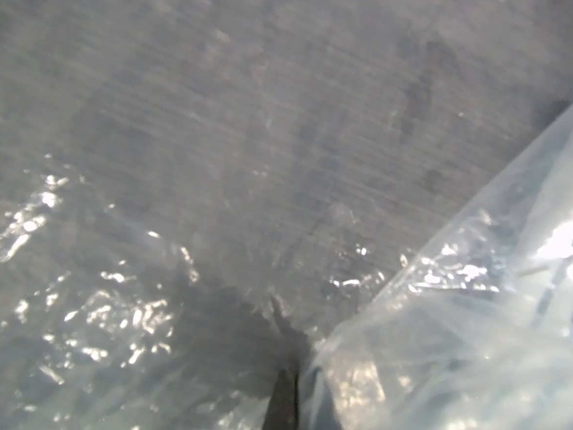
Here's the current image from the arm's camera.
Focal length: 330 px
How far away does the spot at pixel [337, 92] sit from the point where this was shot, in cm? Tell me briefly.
The spot at pixel [337, 92] lies at roughly 8.3 centimeters from the camera.
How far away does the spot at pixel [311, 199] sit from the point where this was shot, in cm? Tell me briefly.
The spot at pixel [311, 199] lies at roughly 8.8 centimeters from the camera.
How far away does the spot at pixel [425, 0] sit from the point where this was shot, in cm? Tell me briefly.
The spot at pixel [425, 0] lies at roughly 8.2 centimeters from the camera.
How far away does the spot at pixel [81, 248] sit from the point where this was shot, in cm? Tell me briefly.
The spot at pixel [81, 248] lies at roughly 8.3 centimeters from the camera.
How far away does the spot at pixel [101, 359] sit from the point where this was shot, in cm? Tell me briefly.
The spot at pixel [101, 359] lies at roughly 8.9 centimeters from the camera.
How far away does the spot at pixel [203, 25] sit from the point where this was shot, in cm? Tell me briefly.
The spot at pixel [203, 25] lies at roughly 7.7 centimeters from the camera.
